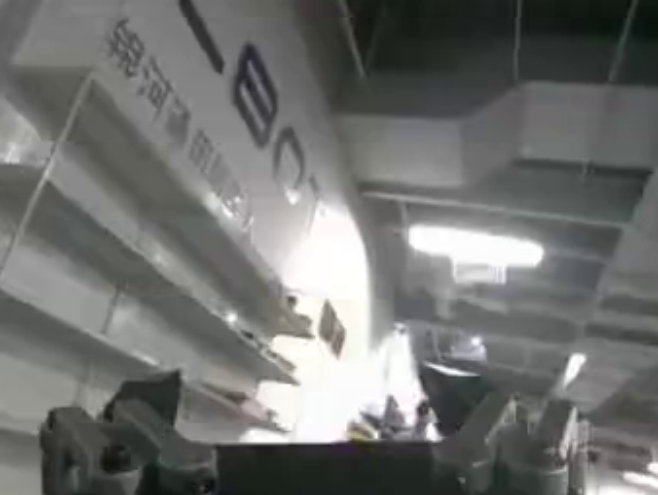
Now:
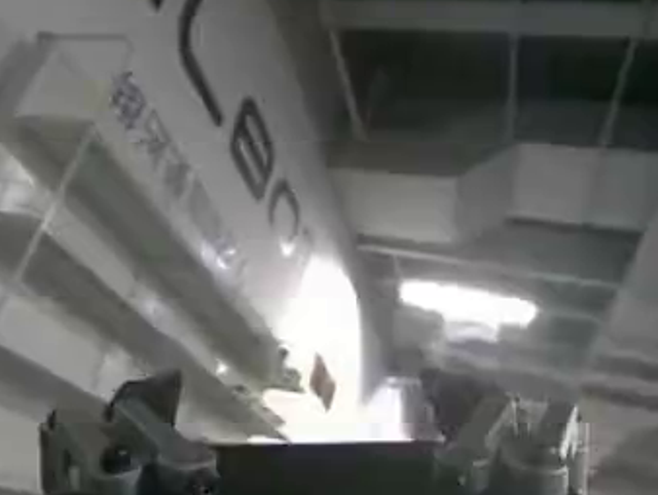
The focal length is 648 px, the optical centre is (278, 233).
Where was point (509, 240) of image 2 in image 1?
[516, 182]
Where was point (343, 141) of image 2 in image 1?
[347, 85]
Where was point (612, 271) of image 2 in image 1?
[620, 211]
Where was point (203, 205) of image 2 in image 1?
[207, 153]
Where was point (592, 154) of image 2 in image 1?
[601, 92]
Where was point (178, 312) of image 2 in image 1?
[185, 261]
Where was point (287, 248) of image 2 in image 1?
[292, 196]
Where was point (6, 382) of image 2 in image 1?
[19, 333]
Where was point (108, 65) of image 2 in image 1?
[104, 11]
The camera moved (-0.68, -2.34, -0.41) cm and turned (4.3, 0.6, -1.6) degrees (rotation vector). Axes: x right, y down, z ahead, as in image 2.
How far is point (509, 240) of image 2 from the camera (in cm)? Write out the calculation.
Match in image 1: (516, 182)
Lens distortion: small
Without the rotation = (516, 182) rotated by (-4.3, -0.6, 1.6) degrees = (508, 237)
Disparity in y = 237 − 240 = -3 px, too small to triangulate
Estimated depth ≈ 601.0 cm
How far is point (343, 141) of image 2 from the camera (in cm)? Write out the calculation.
Match in image 1: (347, 85)
Lens distortion: small
Without the rotation = (347, 85) rotated by (-4.3, -0.6, 1.6) degrees = (343, 137)
Disparity in y = 137 − 141 = -4 px, too small to triangulate
Estimated depth ≈ 524.9 cm
